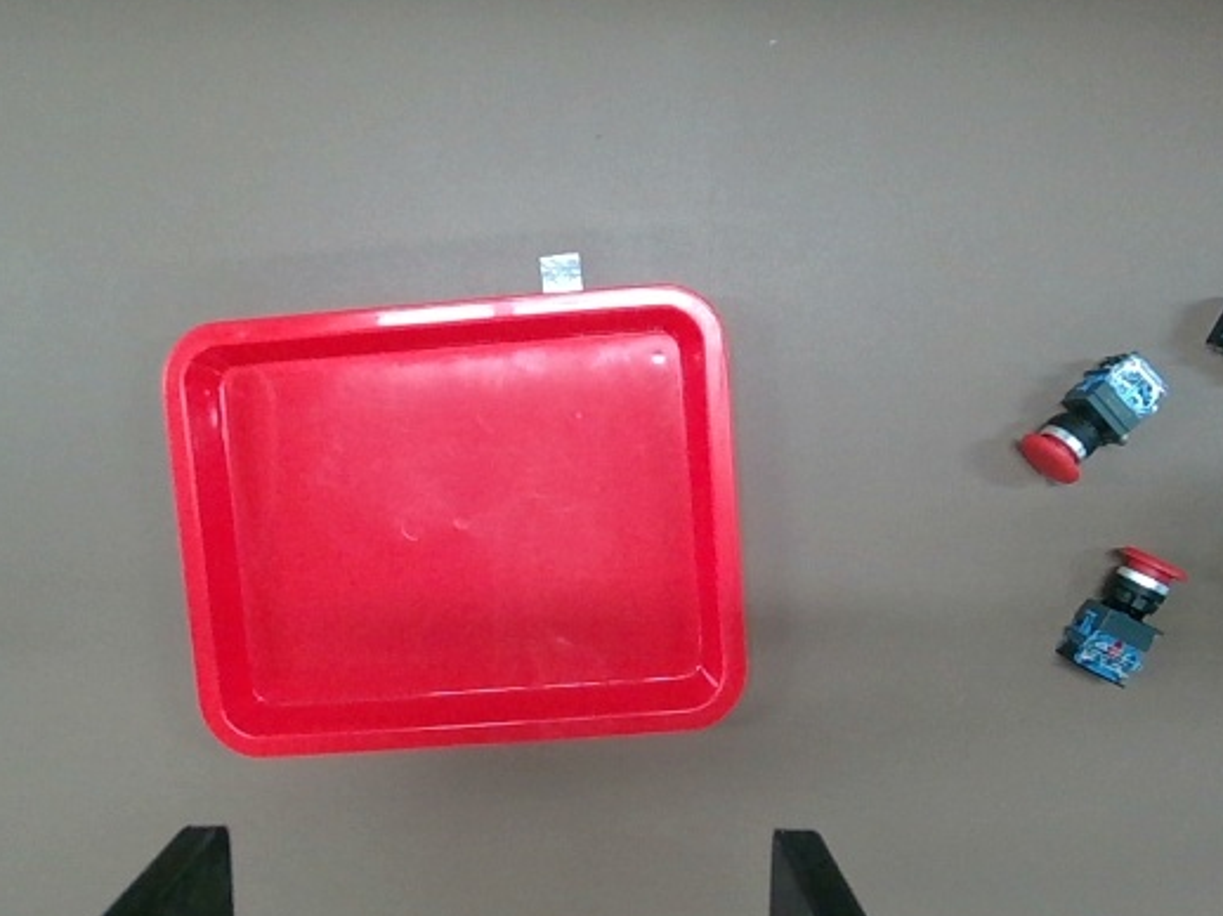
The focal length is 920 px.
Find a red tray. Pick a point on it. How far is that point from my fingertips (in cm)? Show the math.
Where the fingertips would meet: pixel (504, 849), depth ≈ 16.4 cm
Red tray: pixel (456, 515), depth ≈ 57.1 cm
Ahead = object depth - fingertip depth = 57.1 - 16.4 = 40.7 cm
Right of the fingertips ≈ -5.5 cm
Down from the fingertips ≈ -5.5 cm
Distance = sqrt(ahead^2 + right^2 + down^2) = sqrt(40.7^2 + (-5.5)^2 + (-5.5)^2) = 41.4 cm
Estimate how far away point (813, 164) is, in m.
0.55
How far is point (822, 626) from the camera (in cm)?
57.3
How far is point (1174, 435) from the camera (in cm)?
55.7
